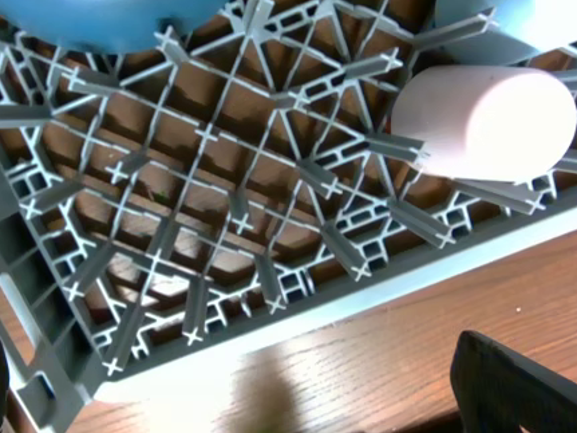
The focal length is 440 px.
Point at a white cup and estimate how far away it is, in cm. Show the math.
Position in the image: (490, 114)
Endpoints: (480, 178), (487, 66)
Apparent size = √((487 − 480)² + (178 − 66)²) = 112 px
Real size ≈ 6.0 cm
Depth = focal length × real size ÷ apparent size = 440 × 6.0 ÷ 112 = 23.6 cm
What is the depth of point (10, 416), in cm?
37.1
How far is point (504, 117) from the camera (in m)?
0.217
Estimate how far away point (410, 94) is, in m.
0.280
